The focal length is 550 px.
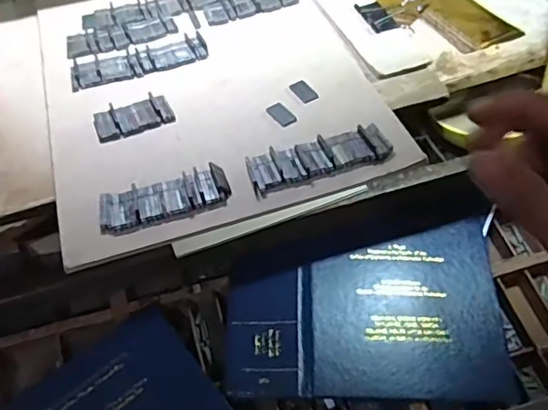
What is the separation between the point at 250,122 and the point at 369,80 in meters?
0.09

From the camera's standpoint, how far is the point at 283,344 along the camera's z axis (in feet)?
1.88

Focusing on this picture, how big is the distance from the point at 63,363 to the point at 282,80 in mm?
408

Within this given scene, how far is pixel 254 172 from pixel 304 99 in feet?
0.25

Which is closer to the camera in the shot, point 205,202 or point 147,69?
point 205,202

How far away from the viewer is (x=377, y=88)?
360mm

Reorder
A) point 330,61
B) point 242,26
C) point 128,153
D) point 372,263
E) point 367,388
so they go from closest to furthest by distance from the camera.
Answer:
point 128,153 < point 330,61 < point 242,26 < point 367,388 < point 372,263

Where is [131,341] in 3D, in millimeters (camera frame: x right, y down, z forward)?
(-151, 145, 580)

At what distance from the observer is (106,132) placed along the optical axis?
339 mm

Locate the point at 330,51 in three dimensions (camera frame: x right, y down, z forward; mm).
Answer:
(40, -109, 387)

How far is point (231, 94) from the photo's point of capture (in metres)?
0.36

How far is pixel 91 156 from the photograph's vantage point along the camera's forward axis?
33.0 cm

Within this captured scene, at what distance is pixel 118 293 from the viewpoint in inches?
23.80

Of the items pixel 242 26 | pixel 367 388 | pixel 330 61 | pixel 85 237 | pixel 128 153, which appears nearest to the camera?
pixel 85 237

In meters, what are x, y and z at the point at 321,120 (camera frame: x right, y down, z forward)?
(0.030, -0.053, 0.340)

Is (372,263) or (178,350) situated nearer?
(178,350)

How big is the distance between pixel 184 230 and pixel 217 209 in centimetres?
2.2

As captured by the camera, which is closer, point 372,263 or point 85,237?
point 85,237

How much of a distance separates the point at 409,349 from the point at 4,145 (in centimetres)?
43.1

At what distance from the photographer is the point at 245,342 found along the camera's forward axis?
57.2 cm

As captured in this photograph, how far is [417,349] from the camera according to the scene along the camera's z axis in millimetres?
574

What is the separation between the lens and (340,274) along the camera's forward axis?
2.018ft

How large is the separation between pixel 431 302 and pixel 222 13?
1.239 ft
